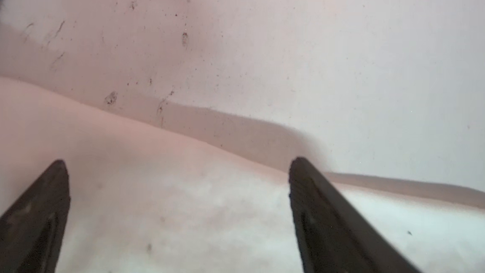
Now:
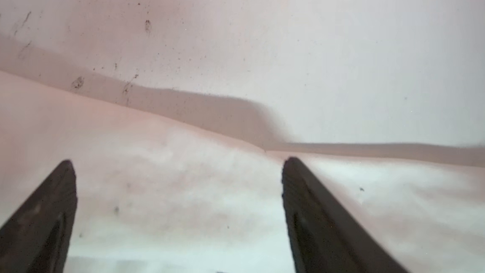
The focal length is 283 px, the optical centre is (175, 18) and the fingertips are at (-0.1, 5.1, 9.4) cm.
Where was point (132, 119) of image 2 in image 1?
[168, 141]
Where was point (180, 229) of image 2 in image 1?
out of view
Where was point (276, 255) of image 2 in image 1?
out of view
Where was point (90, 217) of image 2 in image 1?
[121, 255]
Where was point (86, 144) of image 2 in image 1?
[118, 168]
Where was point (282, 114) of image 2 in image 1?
[327, 141]
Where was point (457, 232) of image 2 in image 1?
out of view
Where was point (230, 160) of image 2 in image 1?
[274, 198]
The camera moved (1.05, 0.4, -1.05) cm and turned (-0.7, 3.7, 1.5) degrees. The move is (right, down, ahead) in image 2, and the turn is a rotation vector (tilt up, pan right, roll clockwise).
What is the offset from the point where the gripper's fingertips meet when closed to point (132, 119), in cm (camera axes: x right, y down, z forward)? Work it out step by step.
Same point in image 1: (168, 141)
Lens distortion: small
Corrected for the turn = (168, 141) rotated by (0.7, -3.7, -1.5) degrees = (153, 138)
Disparity in x = 153 − 132 = 21 px
Pixels from centre = 153 − 175 = -22 px
Depth = (focal length × move right − pixels from centre × move ahead) ÷ disparity = (283 × 1.05 − (-22) × (-1.05)) ÷ 21 = (297.15 − 23.1) ÷ 21 = 274.05 ÷ 21 = 13.1 cm
Right of the camera ≈ -2.0 cm
Down from the camera ≈ 4.3 cm
From the fingertips = (right, down, depth) − fingertips = (-2.0, 4.3, 13.1) − (-0.1, 5.1, 9.4) = (-1.9, -0.8, 3.7) cm
Between the fingers? no
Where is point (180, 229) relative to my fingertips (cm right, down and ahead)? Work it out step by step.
Same point in image 1: out of view, so can't triangulate
Depth ≈ 13.1 cm
Right of the camera ≈ 0.2 cm
Down from the camera ≈ 9.2 cm
From the fingertips = (right, down, depth) − fingertips = (0.2, 9.2, 13.1) − (-0.1, 5.1, 9.4) = (0.3, 4.1, 3.7) cm
Between the fingers? no
